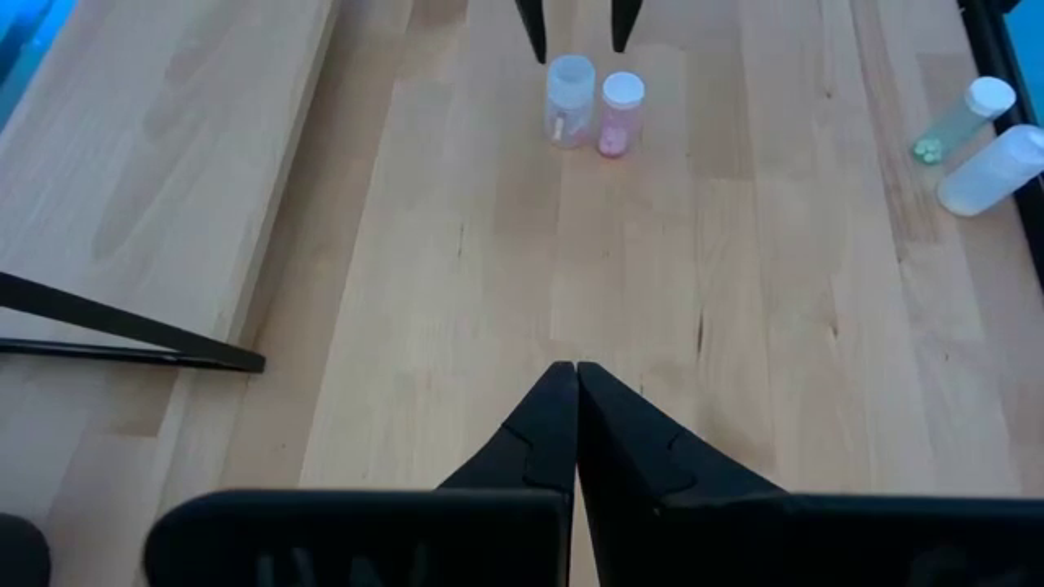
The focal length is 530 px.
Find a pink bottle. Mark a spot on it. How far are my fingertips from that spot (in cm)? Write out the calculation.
Where the fingertips would meet: pixel (575, 390), depth ≈ 11.0 cm
Pink bottle: pixel (622, 88), depth ≈ 34.2 cm
Ahead = object depth − fingertip depth = 34.2 − 11.0 = 23.2 cm
Right of the fingertips ≈ 5.2 cm
Down from the fingertips ≈ -15.5 cm
Distance = √(ahead² + right² + down²) = √(23.2² + 5.2² + (-15.5)²) = 28.4 cm
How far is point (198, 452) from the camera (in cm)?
32.0
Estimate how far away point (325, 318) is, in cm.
35.2
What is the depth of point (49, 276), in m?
0.313
